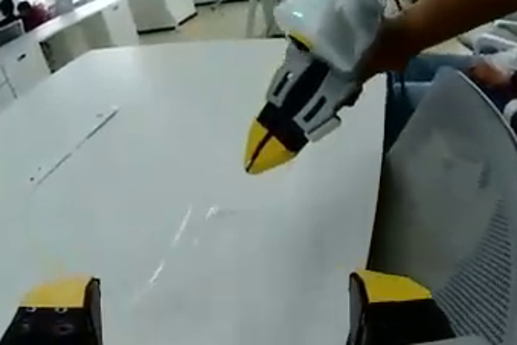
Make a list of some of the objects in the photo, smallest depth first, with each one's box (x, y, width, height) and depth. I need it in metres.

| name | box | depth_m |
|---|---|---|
| white cabinet | [2, 40, 48, 58] | 2.311 |
| white cabinet | [102, 0, 37, 46] | 3.277 |

